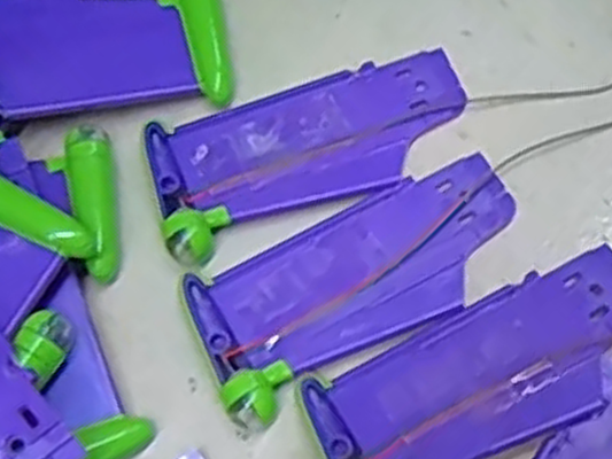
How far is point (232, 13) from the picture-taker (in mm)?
274

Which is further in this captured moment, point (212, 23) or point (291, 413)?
point (212, 23)

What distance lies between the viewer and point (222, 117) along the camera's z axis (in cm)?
25.9

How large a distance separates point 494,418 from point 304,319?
5.3cm

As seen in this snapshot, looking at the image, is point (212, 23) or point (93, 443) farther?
point (212, 23)

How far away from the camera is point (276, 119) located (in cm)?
25.8

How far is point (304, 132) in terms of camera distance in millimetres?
255

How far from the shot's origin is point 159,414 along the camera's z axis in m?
0.23

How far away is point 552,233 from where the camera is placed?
24.2 centimetres

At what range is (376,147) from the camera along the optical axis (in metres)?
0.25

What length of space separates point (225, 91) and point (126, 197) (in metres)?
0.04

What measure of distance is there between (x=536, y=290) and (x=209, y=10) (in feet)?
0.40

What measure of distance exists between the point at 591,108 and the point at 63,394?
0.526 ft

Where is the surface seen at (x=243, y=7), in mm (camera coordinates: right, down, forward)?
(-19, -66, 274)

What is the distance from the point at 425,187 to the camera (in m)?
0.25

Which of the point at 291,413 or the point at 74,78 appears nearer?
the point at 291,413

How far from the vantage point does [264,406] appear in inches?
8.85

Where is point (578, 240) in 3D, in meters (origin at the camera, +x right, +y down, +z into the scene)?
(0.072, 0.003, 0.241)

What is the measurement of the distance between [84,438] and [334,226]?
8.3 cm

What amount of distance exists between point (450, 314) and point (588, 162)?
0.196 feet

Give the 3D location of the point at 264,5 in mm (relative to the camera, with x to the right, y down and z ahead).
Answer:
(-12, -67, 275)
